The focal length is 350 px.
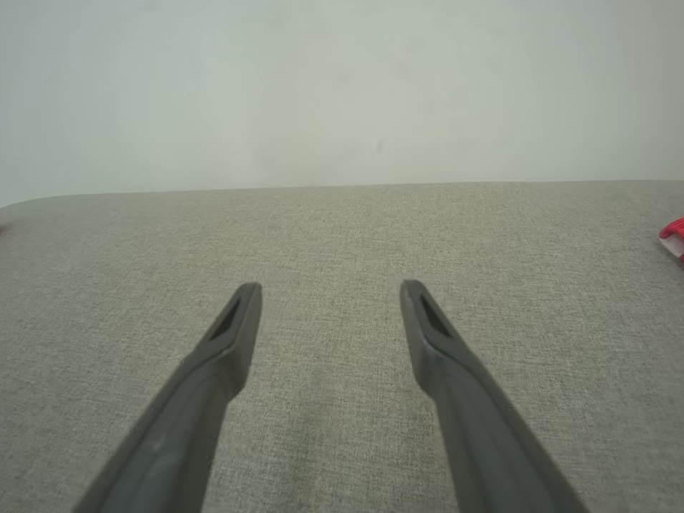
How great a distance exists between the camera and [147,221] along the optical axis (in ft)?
1.175

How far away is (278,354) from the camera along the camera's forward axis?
0.191 m

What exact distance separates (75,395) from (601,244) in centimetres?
35.1

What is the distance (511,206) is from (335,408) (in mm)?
242

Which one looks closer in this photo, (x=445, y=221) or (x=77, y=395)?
(x=77, y=395)

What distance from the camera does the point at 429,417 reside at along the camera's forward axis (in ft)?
0.500

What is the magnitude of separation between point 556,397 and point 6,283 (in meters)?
0.409

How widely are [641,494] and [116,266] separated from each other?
353mm

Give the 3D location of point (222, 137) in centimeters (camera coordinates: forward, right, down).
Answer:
(56.9, -18.9, -18.9)

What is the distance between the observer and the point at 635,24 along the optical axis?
0.391 m

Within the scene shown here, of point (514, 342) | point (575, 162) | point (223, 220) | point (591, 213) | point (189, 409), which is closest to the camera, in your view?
point (189, 409)

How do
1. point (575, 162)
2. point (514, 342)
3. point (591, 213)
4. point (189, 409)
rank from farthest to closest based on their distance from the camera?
1. point (575, 162)
2. point (591, 213)
3. point (514, 342)
4. point (189, 409)

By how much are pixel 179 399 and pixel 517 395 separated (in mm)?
148

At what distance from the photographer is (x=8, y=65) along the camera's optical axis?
0.582 meters

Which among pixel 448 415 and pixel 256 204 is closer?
pixel 448 415

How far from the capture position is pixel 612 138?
453mm

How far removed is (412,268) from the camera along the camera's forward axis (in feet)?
0.783

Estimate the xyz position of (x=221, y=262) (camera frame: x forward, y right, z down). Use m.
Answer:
(0.271, -0.094, 0.005)

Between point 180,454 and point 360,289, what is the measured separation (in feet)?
0.566

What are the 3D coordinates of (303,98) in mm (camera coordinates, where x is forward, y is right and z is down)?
(514, -55, -224)

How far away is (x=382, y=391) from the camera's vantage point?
165mm

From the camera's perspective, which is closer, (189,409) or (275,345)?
(189,409)

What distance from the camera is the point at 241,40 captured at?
1.612 ft
